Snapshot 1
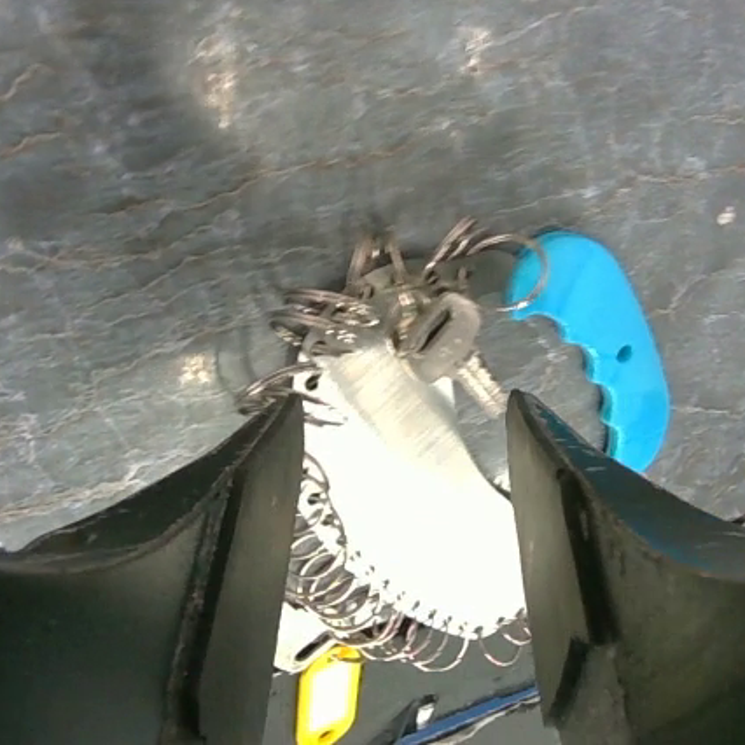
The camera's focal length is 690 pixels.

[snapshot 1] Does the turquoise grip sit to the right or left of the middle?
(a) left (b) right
(b)
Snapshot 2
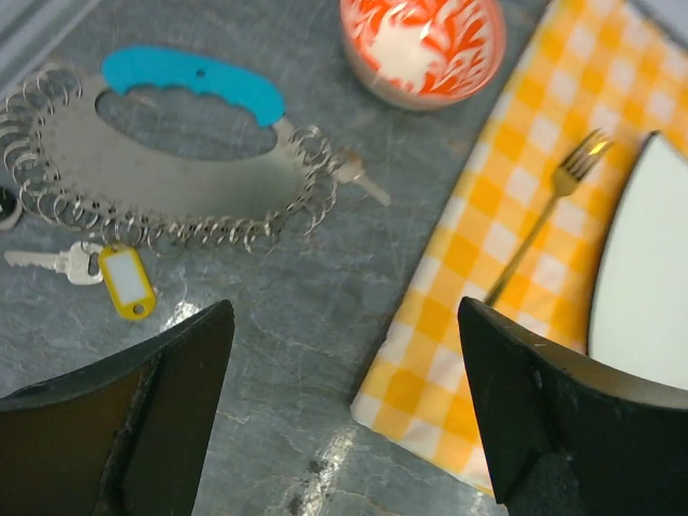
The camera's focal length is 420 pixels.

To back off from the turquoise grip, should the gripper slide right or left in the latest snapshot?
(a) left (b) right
(b)
